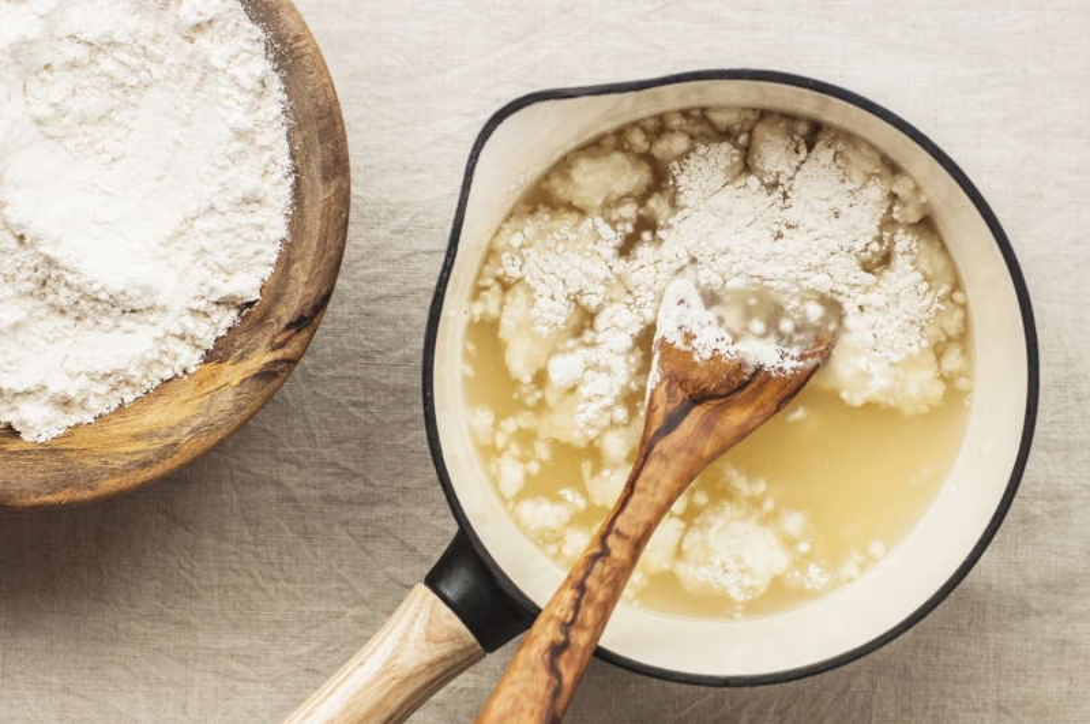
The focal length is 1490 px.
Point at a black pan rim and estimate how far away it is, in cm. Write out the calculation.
Pixel: (946, 167)
Edge pixels: (472, 156), (989, 543)
Size in pixels = √((989 - 472)² + (543 - 156)²) = 646 px
Real size ≈ 18.3 cm
Depth = focal length · real size / size in pixels = 1490 · 18.3 / 646 = 42.2 cm
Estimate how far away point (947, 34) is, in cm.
49.2
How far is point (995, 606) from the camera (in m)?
0.497
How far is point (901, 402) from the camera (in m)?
0.457
